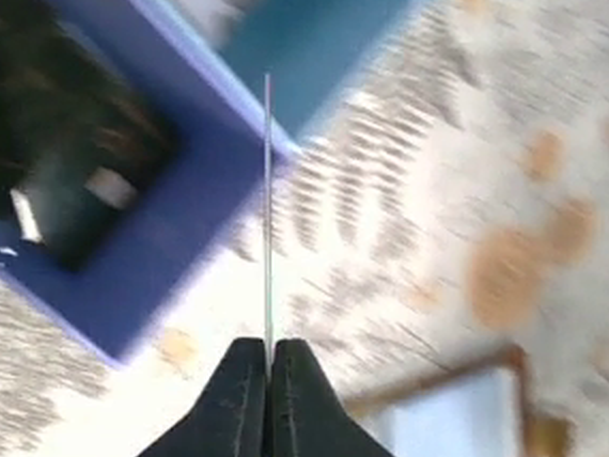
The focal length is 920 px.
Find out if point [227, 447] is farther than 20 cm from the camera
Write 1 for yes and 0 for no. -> 0
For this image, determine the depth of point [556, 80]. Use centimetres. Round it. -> about 40 cm
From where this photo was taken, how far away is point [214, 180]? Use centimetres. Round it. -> about 27 cm
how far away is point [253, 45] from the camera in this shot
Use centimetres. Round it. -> about 29 cm
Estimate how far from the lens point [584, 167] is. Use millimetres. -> about 415 mm
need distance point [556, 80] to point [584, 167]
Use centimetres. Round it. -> about 4 cm
